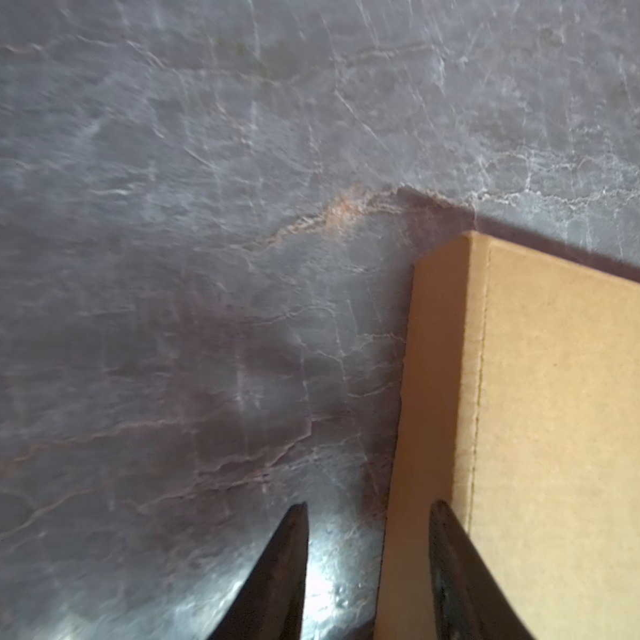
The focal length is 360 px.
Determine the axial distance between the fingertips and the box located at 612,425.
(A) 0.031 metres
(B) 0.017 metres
A
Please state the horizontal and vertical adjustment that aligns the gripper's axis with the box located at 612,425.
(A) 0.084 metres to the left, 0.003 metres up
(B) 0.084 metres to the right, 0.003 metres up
B
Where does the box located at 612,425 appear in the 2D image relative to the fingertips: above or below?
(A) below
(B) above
B
